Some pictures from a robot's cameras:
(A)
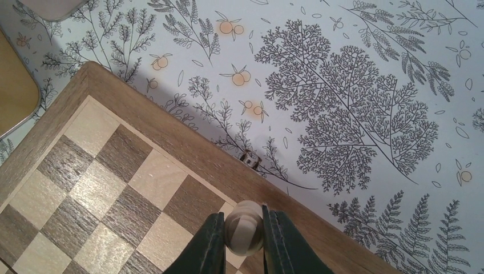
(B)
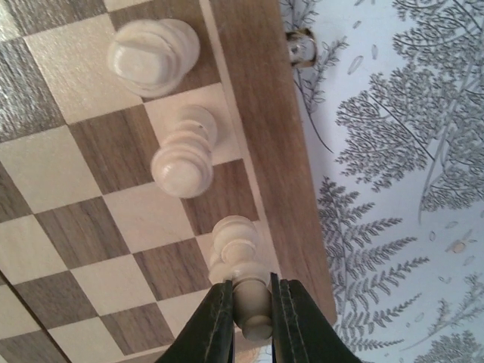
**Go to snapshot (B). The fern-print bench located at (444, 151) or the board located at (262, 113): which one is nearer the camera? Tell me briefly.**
The board is nearer.

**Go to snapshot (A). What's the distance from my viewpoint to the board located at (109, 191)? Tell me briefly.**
Maybe 0.165 m.

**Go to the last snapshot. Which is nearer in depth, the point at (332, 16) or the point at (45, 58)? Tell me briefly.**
The point at (45, 58) is nearer.

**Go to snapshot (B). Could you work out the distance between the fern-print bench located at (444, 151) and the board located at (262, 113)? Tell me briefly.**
They're about 0.103 m apart.

